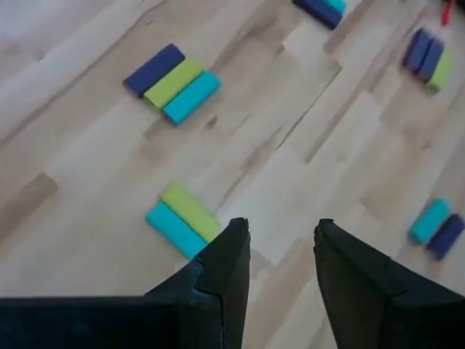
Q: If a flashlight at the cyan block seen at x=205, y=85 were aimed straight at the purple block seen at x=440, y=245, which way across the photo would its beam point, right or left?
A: Right
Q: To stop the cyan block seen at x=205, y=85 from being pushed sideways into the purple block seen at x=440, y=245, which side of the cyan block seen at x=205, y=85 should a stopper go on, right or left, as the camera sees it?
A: Right
